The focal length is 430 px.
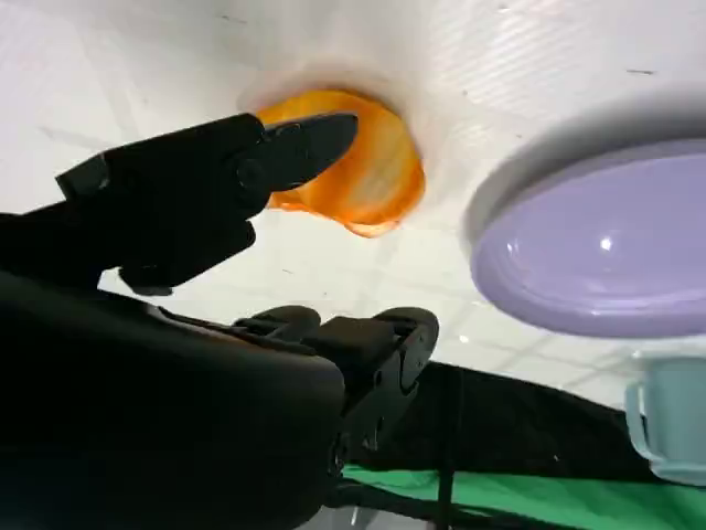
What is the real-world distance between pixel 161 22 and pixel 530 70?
165 mm

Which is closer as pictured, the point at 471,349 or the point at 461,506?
the point at 471,349

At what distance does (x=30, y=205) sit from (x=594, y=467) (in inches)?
39.85

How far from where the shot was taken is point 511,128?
212 mm

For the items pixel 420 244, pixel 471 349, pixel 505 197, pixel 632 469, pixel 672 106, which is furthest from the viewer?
pixel 632 469

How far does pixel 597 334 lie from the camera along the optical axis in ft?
1.07

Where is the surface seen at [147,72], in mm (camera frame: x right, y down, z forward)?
(-106, -101, 220)

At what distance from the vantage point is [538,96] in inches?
7.64

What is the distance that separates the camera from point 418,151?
0.24 metres

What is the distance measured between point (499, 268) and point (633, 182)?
0.10m

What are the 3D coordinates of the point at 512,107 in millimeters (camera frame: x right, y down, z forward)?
(75, -76, 201)

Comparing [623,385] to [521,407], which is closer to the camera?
[623,385]

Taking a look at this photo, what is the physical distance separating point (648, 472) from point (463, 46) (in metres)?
1.02

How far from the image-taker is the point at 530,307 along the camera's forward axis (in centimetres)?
32.4

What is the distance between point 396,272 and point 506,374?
26.1cm

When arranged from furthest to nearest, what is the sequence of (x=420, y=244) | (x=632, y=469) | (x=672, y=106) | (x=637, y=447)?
1. (x=632, y=469)
2. (x=637, y=447)
3. (x=420, y=244)
4. (x=672, y=106)

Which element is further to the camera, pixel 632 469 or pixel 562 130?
pixel 632 469

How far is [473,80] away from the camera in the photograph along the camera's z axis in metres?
0.19

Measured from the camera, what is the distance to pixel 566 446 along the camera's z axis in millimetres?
865

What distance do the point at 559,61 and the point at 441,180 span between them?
0.292ft

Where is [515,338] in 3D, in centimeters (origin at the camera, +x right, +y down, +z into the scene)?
(16.2, 6.9, 42.9)

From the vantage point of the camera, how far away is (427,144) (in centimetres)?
23.0

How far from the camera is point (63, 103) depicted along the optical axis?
0.25m
